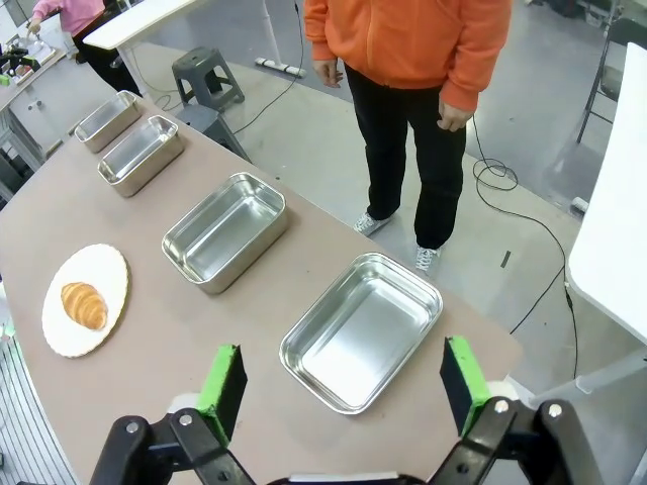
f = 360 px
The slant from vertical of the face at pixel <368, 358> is 90°.
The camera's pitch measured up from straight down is 33°.
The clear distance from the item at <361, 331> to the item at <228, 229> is 127 millimeters.
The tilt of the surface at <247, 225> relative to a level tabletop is 1°.
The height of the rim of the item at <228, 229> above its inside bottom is 53 millimeters.
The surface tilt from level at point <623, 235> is 1°.
